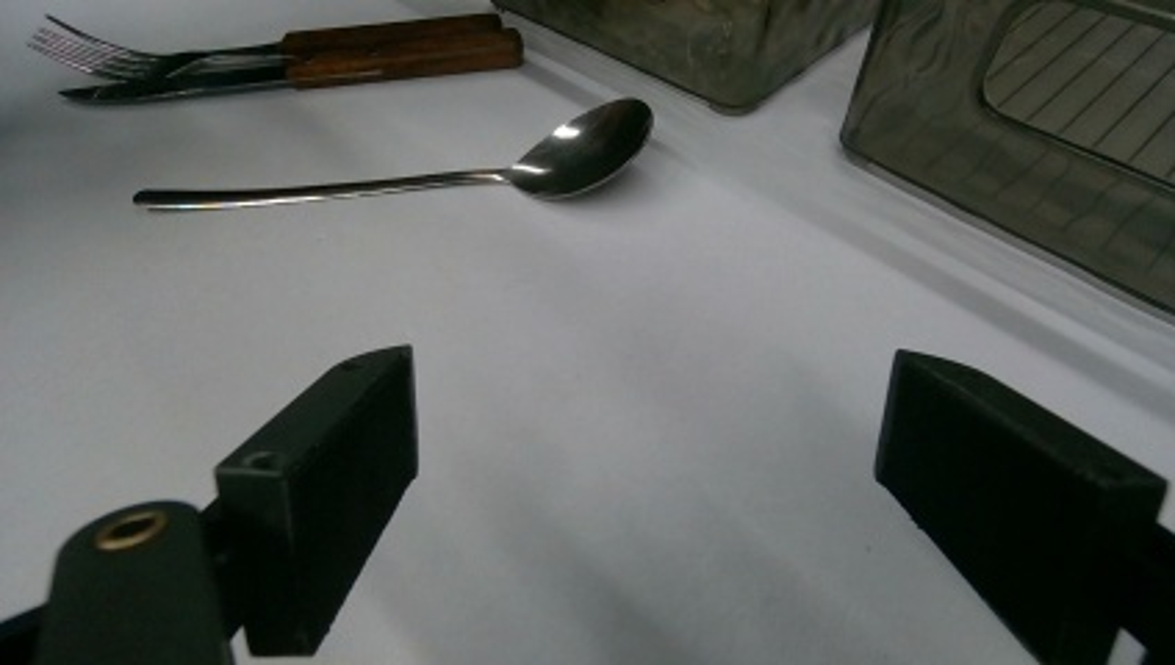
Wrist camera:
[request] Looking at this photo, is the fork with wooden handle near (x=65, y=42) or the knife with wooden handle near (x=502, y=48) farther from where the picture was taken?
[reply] the fork with wooden handle
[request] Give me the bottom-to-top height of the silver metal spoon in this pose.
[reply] 2.1 cm
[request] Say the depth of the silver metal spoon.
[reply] 19.0 cm
